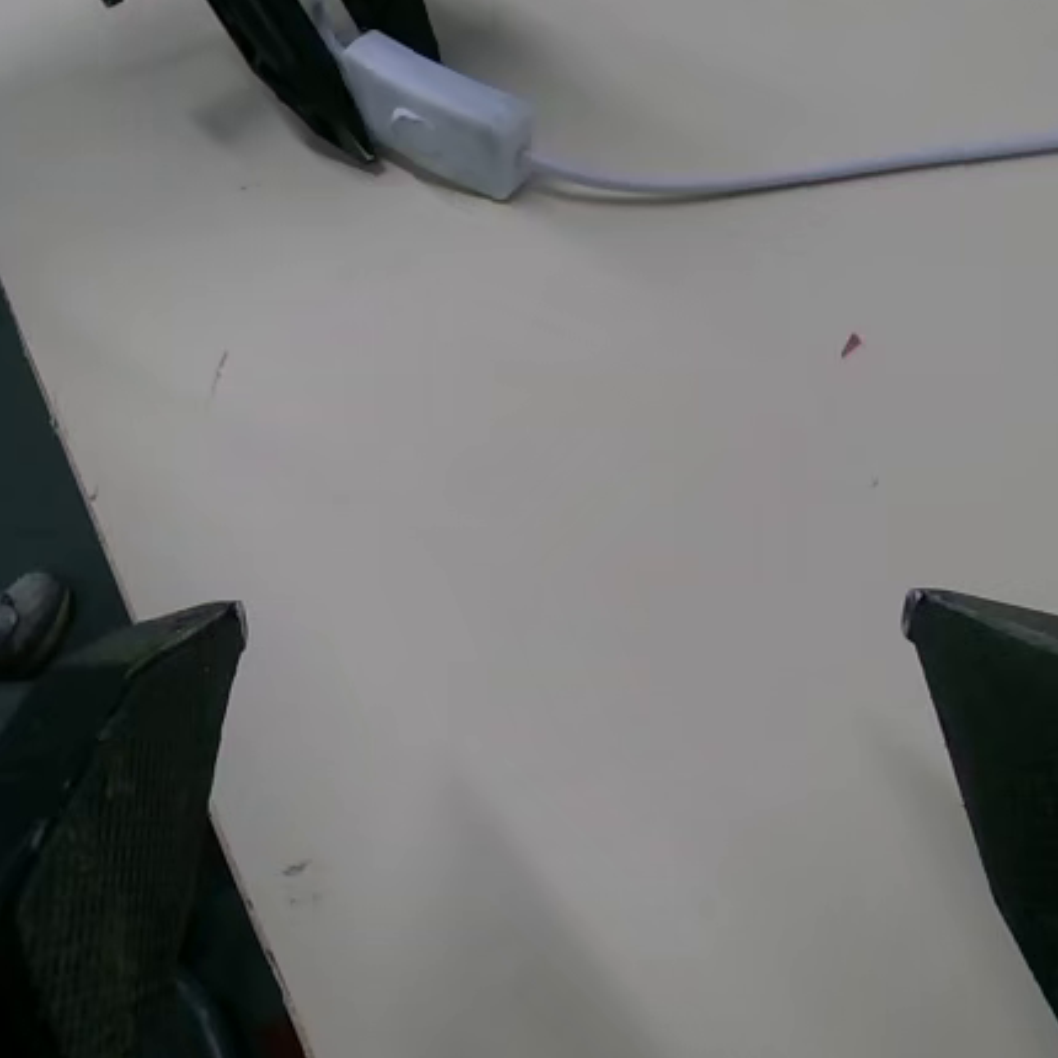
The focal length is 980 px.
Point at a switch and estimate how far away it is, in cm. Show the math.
Location: (439, 119)
Edges: (343, 73), (533, 167)
Span in pixels = sqrt((533 - 343)**2 + (167 - 73)**2) = 212 px
Actual span ~ 5.9 cm
Distance from the camera = focal length * actual span / span in pixels = 980 * 5.9 / 212 = 27.3 cm
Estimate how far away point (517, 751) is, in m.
0.175
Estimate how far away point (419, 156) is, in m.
0.267
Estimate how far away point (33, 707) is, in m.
0.071
